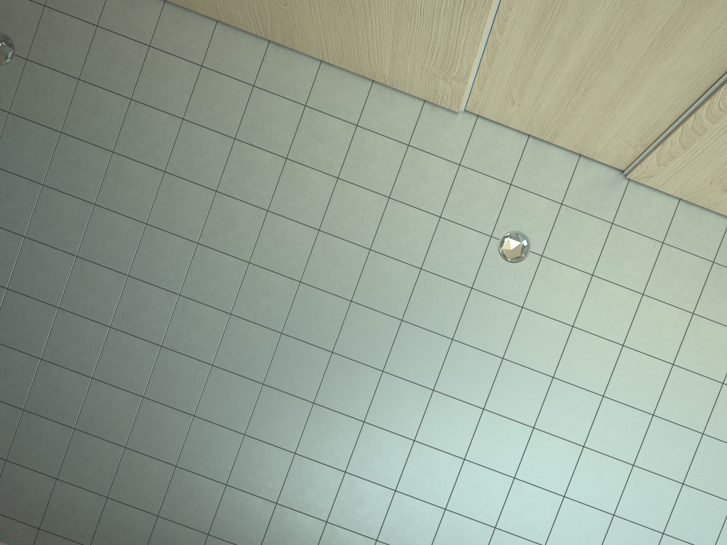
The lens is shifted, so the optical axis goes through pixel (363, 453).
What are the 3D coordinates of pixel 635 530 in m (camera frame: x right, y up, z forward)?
(1.65, -0.47, 3.66)

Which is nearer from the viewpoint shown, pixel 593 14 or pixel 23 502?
pixel 593 14

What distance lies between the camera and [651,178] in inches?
136

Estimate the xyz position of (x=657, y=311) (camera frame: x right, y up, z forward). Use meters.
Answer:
(1.75, 0.84, 3.60)

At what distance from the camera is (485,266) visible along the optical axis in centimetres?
358

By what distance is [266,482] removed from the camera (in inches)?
143

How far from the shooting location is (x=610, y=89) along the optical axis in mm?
2906

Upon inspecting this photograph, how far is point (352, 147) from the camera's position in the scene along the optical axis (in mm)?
3547

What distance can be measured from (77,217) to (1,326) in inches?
31.0

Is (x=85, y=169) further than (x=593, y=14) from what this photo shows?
Yes

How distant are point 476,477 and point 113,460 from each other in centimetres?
218

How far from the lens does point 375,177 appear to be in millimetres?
3554

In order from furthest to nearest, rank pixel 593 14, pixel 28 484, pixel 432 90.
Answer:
1. pixel 28 484
2. pixel 432 90
3. pixel 593 14

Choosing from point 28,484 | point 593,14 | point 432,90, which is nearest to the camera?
point 593,14

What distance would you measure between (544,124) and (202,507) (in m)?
2.95

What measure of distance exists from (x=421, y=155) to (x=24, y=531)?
129 inches

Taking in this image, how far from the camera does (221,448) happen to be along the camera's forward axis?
143 inches

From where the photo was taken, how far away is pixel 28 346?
359 centimetres

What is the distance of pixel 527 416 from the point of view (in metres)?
3.62

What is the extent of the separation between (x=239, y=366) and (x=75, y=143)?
1611 mm

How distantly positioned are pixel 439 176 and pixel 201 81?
1495 millimetres

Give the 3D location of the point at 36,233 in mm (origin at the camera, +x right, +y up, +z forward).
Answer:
(-1933, 1296, 3566)
